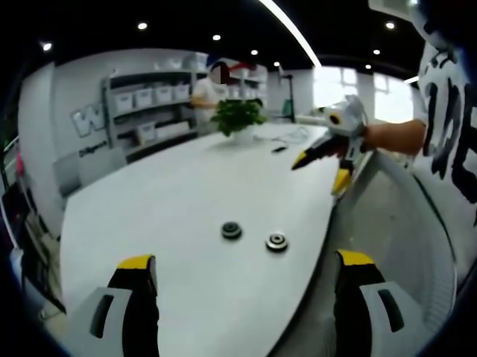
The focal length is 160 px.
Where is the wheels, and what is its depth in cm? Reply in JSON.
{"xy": [232, 231], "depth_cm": 31.2}
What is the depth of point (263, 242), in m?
0.302
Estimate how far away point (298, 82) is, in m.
3.916
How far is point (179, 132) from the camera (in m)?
2.527
